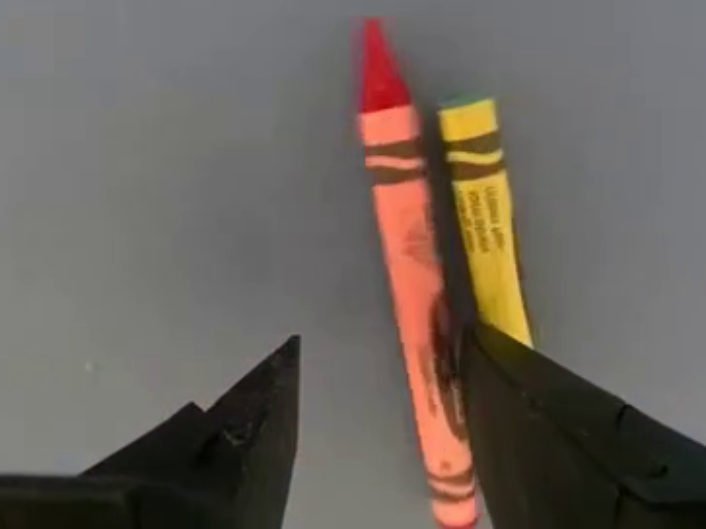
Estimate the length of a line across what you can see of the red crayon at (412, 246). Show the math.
Physical size: about 9.5 cm
Edge pixels: (370, 19), (466, 527)
Apparent size = sqrt((466 - 370)^2 + (527 - 19)^2) = 517 px
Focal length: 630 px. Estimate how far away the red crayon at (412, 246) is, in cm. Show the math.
Distance from the camera = focal length * physical size / apparent size = 630 * 9.5 / 517 = 11.6 cm
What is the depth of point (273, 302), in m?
0.117
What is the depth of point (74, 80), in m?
0.109
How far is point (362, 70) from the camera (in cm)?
10.4
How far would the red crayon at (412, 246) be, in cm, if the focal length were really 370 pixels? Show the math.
Distance from the camera = focal length * physical size / apparent size = 370 * 9.5 / 517 = 6.8 cm
